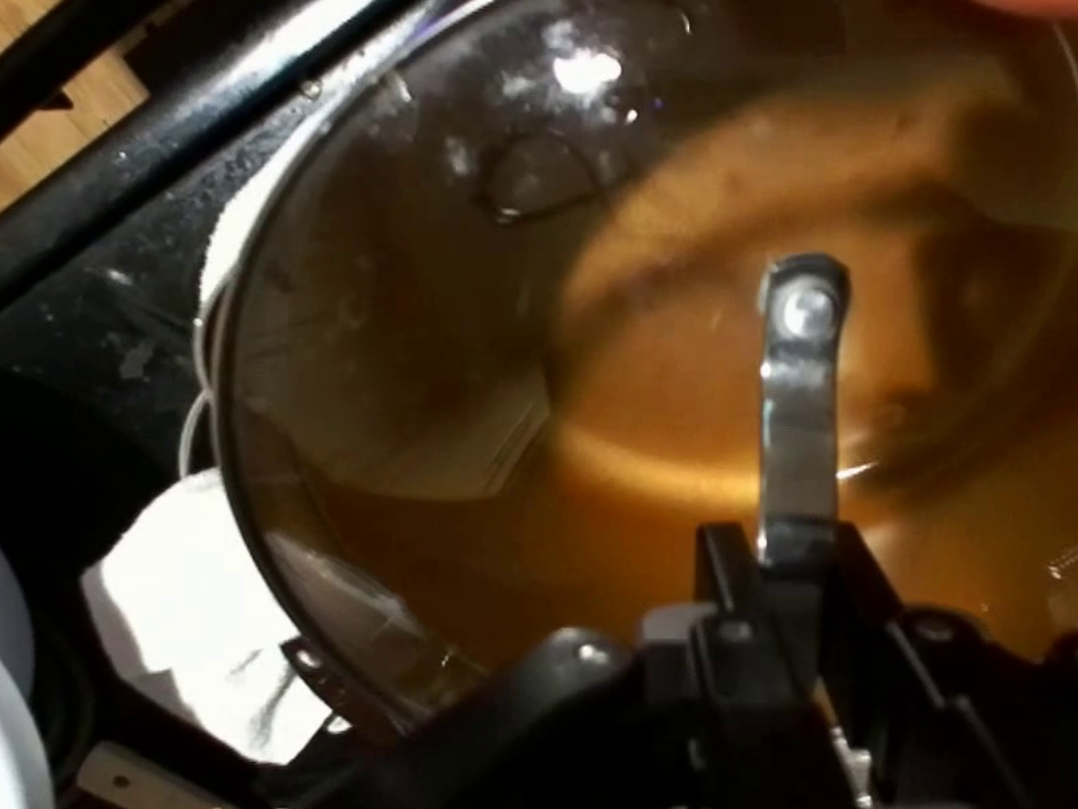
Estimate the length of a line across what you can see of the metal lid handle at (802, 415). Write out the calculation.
True span ~ 1.2 cm
Opposite edges: (760, 413), (835, 417)
Span in the image = sqrt((835 - 760)**2 + (417 - 413)**2) = 75 px
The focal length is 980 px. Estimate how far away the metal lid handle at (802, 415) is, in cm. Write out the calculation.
Depth = focal length * true span / span in the image = 980 * 1.2 / 75 = 15.7 cm
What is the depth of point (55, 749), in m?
0.48
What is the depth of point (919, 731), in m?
0.12
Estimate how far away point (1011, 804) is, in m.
0.09
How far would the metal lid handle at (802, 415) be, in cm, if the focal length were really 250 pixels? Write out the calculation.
Depth = focal length * true span / span in the image = 250 * 1.2 / 75 = 4.0 cm
